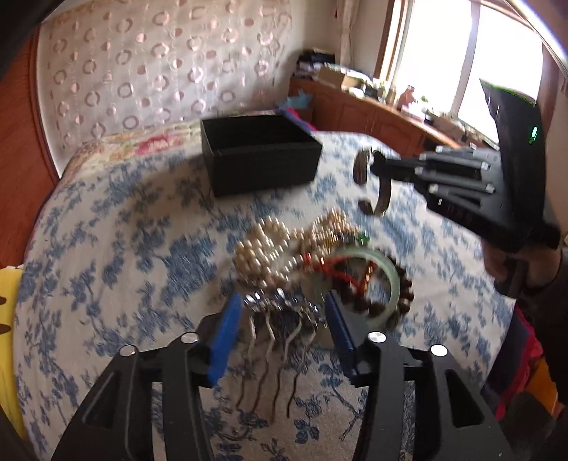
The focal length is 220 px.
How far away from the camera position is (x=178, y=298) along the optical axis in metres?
0.15

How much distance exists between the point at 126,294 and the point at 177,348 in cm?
12.1

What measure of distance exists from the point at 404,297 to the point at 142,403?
0.18 meters

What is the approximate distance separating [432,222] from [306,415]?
0.29 metres

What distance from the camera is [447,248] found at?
0.763 feet

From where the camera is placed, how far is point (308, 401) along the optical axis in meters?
0.11

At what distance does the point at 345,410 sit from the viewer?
0.11 meters

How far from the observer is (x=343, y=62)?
4.910 feet

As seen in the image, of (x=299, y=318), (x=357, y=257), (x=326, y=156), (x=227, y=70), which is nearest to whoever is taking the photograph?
(x=299, y=318)

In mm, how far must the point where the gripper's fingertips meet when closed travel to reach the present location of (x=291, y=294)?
34

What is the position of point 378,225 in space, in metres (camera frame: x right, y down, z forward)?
(0.110, -0.019, 0.238)

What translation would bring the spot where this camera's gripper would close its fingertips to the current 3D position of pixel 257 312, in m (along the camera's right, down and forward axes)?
(-0.019, 0.017, 0.023)

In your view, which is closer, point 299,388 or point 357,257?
point 299,388

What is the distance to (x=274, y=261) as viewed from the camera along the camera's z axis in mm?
186

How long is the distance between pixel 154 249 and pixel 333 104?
182.6 centimetres

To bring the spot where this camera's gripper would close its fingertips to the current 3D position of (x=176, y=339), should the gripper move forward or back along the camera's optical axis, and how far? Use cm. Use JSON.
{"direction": "back", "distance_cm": 6.3}

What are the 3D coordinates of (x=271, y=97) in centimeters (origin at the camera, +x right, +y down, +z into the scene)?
(-12.8, -144.0, 184.5)

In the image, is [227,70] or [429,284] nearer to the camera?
[429,284]

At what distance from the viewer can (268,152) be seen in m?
0.21

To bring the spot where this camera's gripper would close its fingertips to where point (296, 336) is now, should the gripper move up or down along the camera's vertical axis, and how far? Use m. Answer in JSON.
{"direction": "down", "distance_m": 0.033}

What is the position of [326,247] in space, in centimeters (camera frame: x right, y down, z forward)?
(3.8, 0.5, 19.1)

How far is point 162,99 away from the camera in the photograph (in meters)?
1.38

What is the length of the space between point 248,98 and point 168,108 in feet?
2.52

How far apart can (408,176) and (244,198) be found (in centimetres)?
16.8

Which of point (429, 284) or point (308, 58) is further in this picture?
point (308, 58)

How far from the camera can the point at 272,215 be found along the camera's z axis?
225 millimetres

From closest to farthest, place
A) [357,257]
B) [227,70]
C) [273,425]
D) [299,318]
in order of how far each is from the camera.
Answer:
[273,425]
[299,318]
[357,257]
[227,70]
